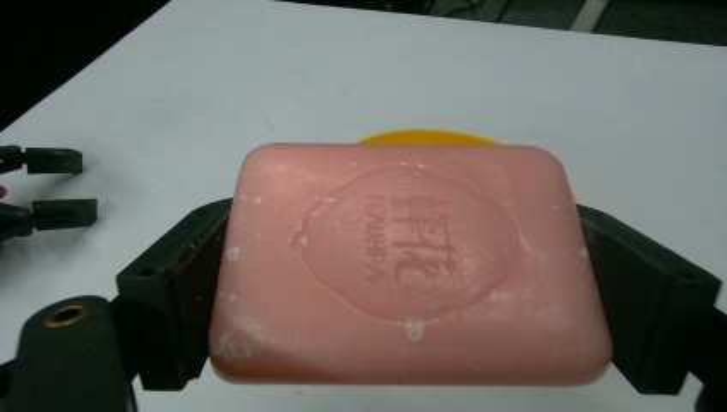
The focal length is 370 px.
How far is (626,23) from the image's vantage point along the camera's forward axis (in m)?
1.262

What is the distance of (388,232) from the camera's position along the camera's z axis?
0.246 ft

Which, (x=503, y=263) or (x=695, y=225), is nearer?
(x=503, y=263)

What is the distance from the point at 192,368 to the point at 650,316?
84 mm

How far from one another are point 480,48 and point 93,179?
0.374m

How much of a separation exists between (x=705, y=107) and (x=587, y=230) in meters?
0.249

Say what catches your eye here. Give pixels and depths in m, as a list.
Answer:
- pink soap bar [410, 261]: 0.072 m

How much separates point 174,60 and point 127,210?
0.216 m

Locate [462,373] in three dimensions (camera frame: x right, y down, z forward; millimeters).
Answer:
(18, 30, 66)

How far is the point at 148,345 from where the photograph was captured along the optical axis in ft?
0.213

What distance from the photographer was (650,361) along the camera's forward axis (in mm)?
66

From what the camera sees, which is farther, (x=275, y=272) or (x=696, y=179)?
(x=696, y=179)

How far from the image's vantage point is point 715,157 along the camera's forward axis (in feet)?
0.730

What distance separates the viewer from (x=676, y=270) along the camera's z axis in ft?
0.208

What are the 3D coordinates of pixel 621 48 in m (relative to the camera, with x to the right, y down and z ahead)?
(0.203, -0.123, 0.289)

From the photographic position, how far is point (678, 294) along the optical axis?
0.202 ft

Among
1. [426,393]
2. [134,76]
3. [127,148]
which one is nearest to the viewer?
[426,393]

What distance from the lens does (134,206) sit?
1.025 ft
